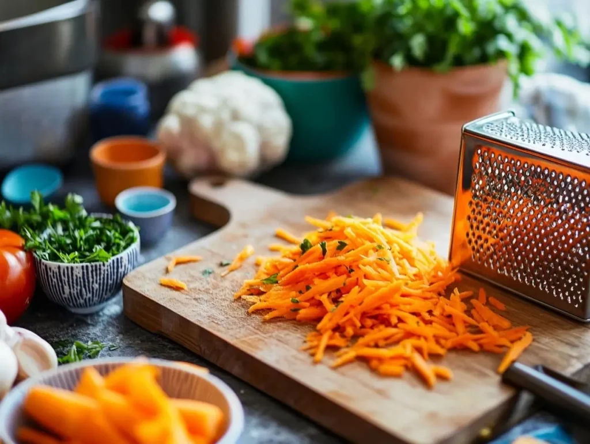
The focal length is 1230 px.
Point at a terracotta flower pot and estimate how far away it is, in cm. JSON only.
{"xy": [429, 117], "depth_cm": 119.5}
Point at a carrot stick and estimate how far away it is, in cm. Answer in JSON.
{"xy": [59, 410], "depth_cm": 81.4}
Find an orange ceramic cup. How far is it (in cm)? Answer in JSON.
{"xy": [126, 165], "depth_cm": 117.2}
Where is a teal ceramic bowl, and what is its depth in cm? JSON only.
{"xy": [318, 109], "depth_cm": 127.3}
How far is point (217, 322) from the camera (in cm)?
96.5
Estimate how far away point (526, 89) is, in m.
1.23
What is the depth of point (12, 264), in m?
0.97
